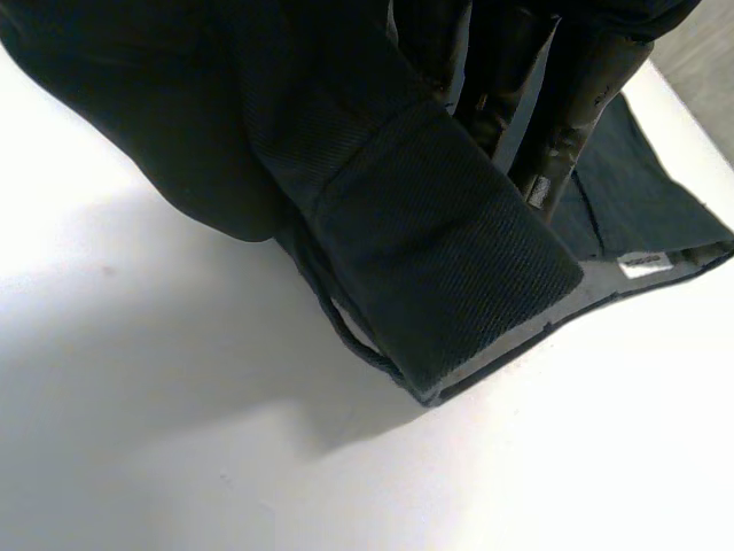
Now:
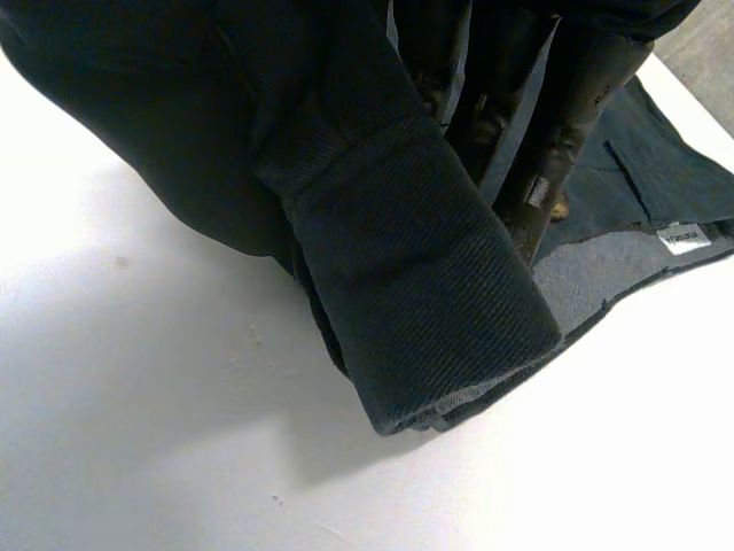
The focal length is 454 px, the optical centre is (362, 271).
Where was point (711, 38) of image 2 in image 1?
[711, 57]
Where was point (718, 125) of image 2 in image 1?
[711, 144]
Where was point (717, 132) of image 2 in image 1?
[709, 151]
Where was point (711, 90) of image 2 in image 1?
[707, 108]
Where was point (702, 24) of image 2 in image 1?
[703, 43]
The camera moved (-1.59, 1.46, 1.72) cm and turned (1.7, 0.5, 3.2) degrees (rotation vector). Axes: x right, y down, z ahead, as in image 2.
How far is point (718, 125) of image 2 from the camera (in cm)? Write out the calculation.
In image 1: (711, 144)
Lens distortion: small
Without the rotation = (711, 144) rotated by (-1.7, -0.5, -3.2) degrees = (695, 140)
Disparity in x = 695 - 718 = -23 px
Pixels from centre = 695 - 362 = 333 px
Depth = (focal length * move right - pixels from centre * move ahead) / disparity = (454 * (-1.59) - 333 * 1.72) / (-23) = (-721.86 - 572.76) / (-23) = -1294.62 / (-23) = 56.3 cm
